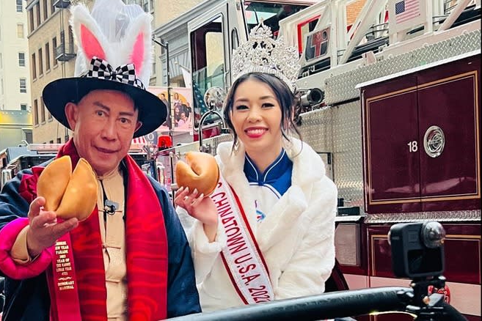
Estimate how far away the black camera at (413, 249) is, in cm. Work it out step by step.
Edges: (416, 222), (416, 278)
True span ≈ 9.2 cm
Span in pixels = 278 − 222 = 56 px
Focal length ≈ 670 px
Depth = focal length × true span ÷ span in pixels = 670 × 9.2 ÷ 56 = 110.1 cm
